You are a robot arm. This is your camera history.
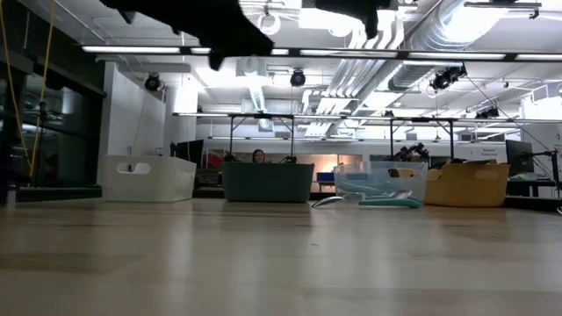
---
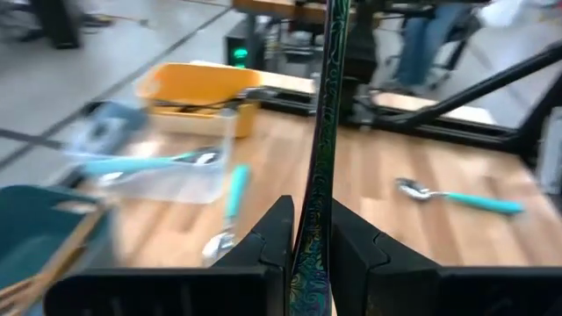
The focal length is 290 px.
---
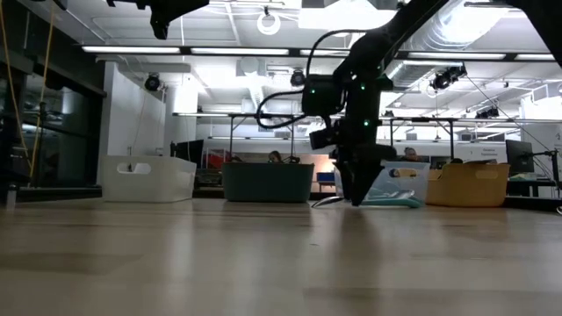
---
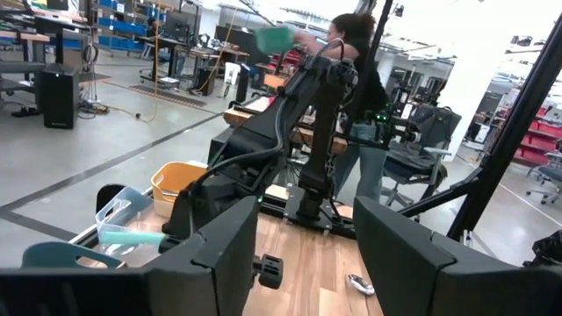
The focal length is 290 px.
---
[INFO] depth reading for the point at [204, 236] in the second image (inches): 14.5
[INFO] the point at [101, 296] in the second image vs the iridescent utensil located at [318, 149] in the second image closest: point at [101, 296] in the second image
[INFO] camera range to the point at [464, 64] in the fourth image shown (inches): 187.0
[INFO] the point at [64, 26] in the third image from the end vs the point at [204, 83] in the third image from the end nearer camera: point at [204, 83] in the third image from the end
